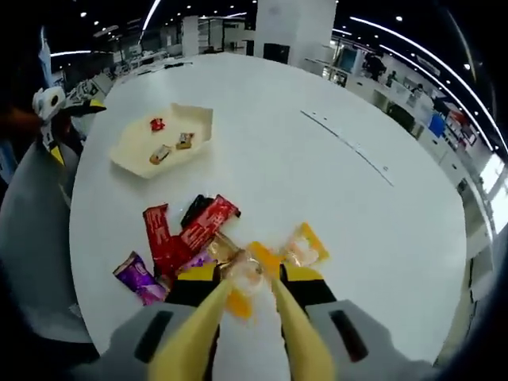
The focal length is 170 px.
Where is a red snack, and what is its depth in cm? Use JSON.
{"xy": [202, 229], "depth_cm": 17.1}
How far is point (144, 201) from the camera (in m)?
0.20
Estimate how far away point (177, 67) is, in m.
0.79
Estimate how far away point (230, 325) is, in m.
0.12
